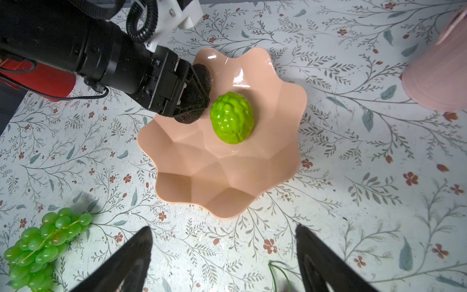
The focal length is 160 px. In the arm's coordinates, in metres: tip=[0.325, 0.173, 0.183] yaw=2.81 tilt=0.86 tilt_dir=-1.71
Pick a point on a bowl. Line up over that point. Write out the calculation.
Bowl: at (214, 174)
Spot straight below the gripper: (248, 219)
Error right in the picture: about -0.048 m
Error up in the picture: about 0.063 m
Picture right, in the arm's axes = (cos(yaw), sin(yaw)) = (cos(2.81), sin(2.81)) = (-0.946, 0.326)
Picture up, in the arm's axes = (-sin(yaw), cos(yaw)) = (-0.326, -0.946)
Move = error right * picture right + error up * picture up = -0.048 * (-0.946, 0.326) + 0.063 * (-0.326, -0.946) = (0.025, -0.075) m
New position = tip + move = (0.325, 0.173) + (0.025, -0.075) = (0.350, 0.098) m
Distance to move = sqrt(0.025^2 + (-0.075)^2) = 0.079 m
Already lined up (within 0.02 m)? 0.079 >= 0.02, so no
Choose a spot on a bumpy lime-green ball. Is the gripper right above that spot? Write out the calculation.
Bumpy lime-green ball: at (232, 119)
Spot straight below the gripper: (248, 219)
Error right in the picture: about -0.008 m
Error up in the picture: about 0.124 m
Picture right, in the arm's axes = (cos(yaw), sin(yaw)) = (cos(2.81), sin(2.81)) = (-0.946, 0.326)
Picture up, in the arm's axes = (-sin(yaw), cos(yaw)) = (-0.326, -0.946)
Move = error right * picture right + error up * picture up = -0.008 * (-0.946, 0.326) + 0.124 * (-0.326, -0.946) = (-0.033, -0.120) m
New position = tip + move = (0.325, 0.173) + (-0.033, -0.120) = (0.292, 0.053) m
Distance to move = sqrt((-0.033)^2 + (-0.120)^2) = 0.124 m
Lined up (within 0.02 m)? 0.124 >= 0.02, so no
